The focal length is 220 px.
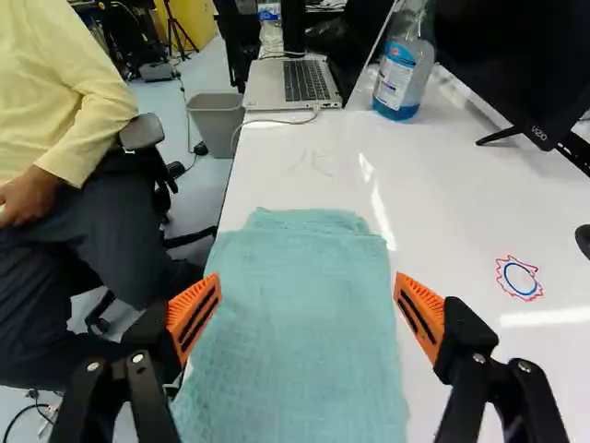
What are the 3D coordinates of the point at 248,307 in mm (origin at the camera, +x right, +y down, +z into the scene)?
(-54, 76, 217)

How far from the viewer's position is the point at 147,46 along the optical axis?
247.2cm

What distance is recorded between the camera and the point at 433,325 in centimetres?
12.2

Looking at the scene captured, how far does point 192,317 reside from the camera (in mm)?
138

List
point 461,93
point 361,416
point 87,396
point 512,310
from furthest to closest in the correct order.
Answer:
1. point 461,93
2. point 512,310
3. point 361,416
4. point 87,396

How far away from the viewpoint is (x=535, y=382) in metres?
0.090

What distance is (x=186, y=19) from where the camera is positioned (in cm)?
279.9

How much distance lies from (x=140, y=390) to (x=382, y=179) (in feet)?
1.155

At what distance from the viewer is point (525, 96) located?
345 millimetres

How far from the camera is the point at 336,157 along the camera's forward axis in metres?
0.382

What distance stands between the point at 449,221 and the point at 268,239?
0.240 m

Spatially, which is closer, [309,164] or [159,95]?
[309,164]

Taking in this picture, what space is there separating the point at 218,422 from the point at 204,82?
3236mm

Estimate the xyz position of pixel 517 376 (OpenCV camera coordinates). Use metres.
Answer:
(0.095, 0.064, 0.094)

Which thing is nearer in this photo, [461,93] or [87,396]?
[87,396]

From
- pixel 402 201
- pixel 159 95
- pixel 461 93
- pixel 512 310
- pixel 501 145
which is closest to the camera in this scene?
pixel 512 310

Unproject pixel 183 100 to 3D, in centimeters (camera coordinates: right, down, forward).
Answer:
(-124.6, -136.1, 228.5)

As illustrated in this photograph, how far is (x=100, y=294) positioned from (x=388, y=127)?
1359 millimetres

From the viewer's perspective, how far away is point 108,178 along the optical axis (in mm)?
443

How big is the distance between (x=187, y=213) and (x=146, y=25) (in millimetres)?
2616

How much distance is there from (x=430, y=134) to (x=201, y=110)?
1398 millimetres

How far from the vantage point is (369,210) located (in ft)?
1.000

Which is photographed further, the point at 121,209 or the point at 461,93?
the point at 461,93
